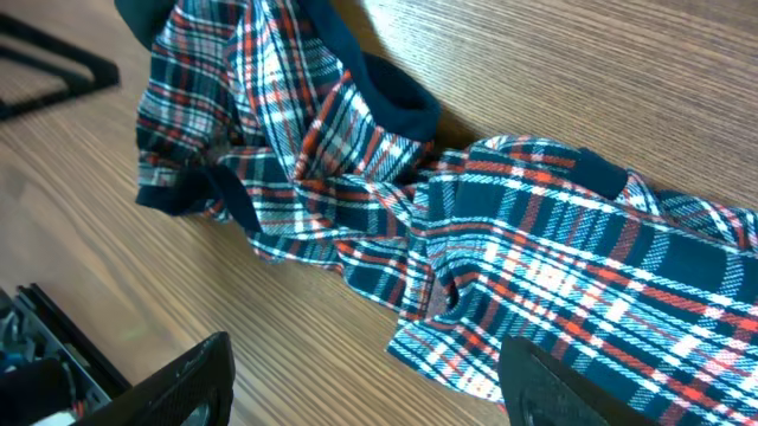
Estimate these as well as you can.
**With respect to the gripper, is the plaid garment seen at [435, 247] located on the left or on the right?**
right

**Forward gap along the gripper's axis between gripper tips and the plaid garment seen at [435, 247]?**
0.128 m

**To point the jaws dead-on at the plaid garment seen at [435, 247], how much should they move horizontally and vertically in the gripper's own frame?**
0.035 m to the right; 0.043 m down

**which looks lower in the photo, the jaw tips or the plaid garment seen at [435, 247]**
the jaw tips

